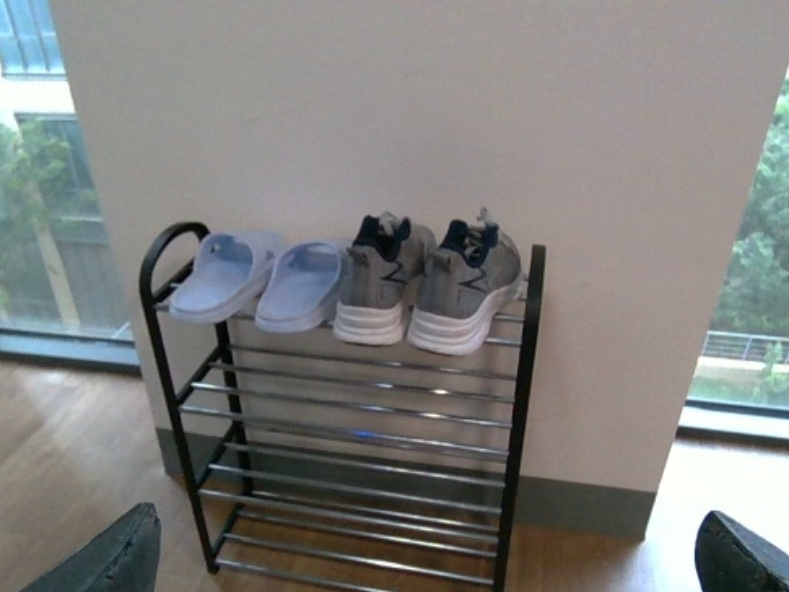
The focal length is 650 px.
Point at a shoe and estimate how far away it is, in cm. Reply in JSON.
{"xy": [387, 251], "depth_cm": 72.2}
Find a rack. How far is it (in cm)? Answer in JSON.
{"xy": [381, 495], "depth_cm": 114.6}
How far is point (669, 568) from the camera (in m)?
1.057
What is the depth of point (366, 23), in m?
0.753
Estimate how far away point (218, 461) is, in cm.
122.3
